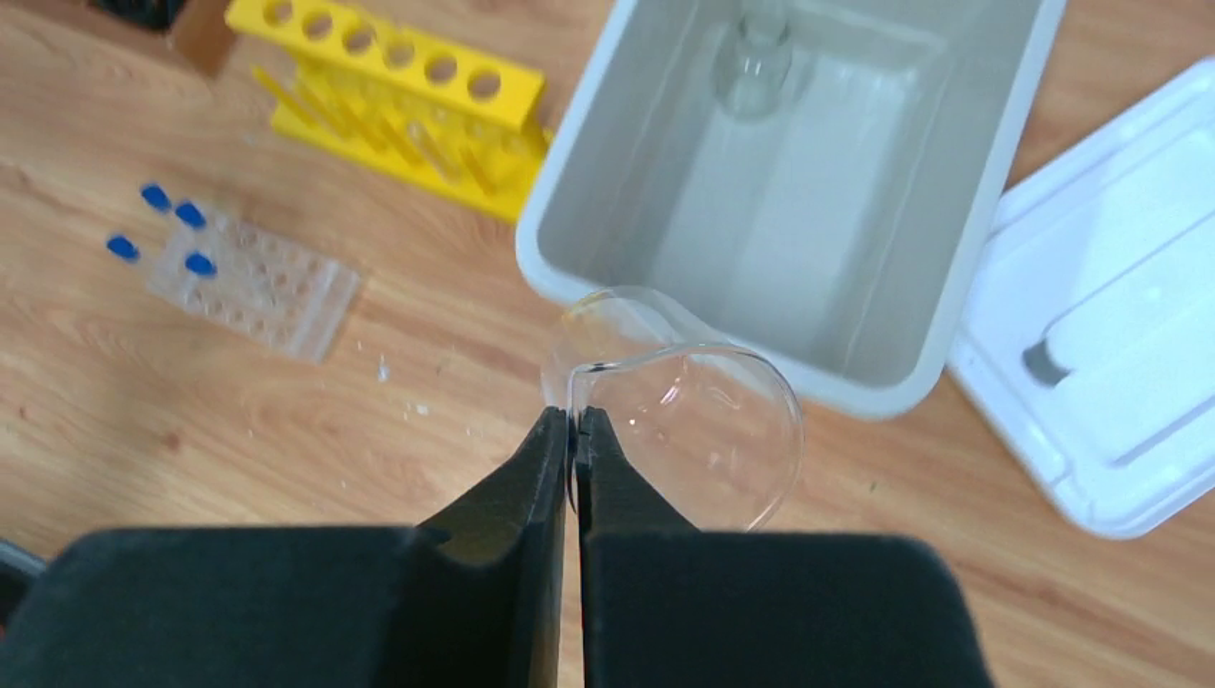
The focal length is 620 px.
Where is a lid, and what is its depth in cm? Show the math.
Pixel: (1082, 357)
Opposite edges: (1082, 142), (1082, 526)
Apparent size = 526 - 142 = 384 px
True size: about 26.1 cm
Depth = focal length * true size / apparent size = 620 * 26.1 / 384 = 42.1 cm
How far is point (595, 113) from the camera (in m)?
0.324
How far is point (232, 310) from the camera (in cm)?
47.2
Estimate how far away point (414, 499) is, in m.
0.439
